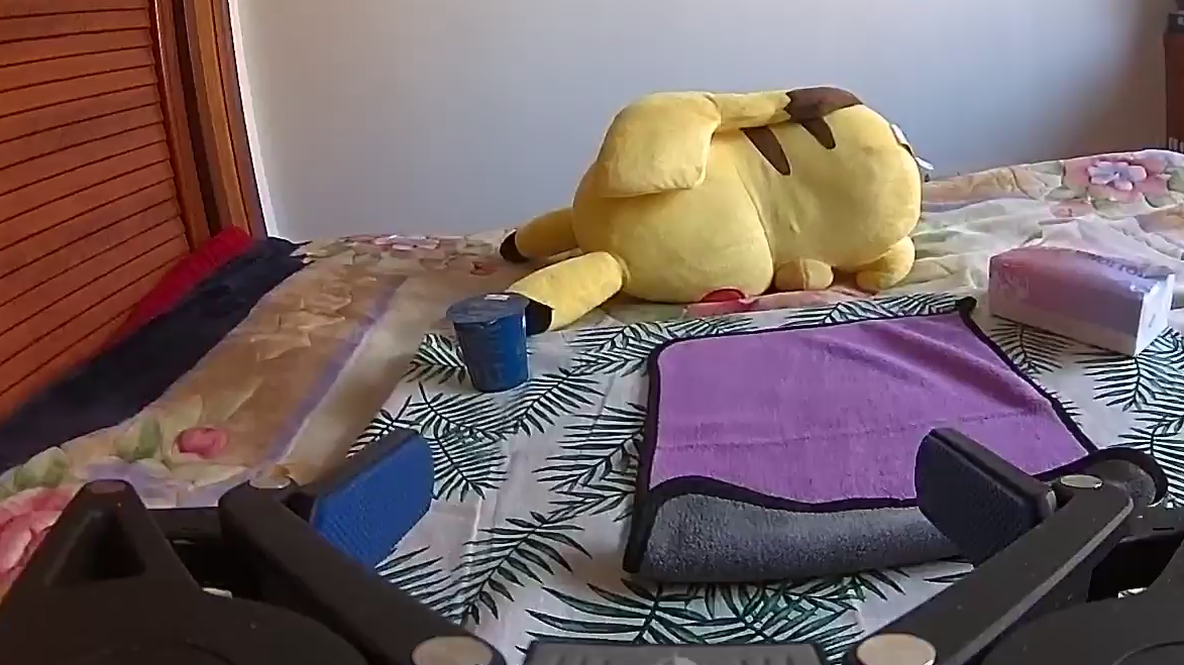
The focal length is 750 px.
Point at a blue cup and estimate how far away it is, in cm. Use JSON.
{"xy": [492, 340], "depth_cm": 58.0}
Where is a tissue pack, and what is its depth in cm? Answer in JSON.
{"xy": [1082, 295], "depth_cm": 55.9}
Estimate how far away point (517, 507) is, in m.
0.44
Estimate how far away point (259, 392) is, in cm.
59.5
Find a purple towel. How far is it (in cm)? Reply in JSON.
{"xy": [835, 401], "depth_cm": 52.3}
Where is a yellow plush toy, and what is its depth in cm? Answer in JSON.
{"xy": [744, 209], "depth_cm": 78.8}
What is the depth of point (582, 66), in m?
1.75
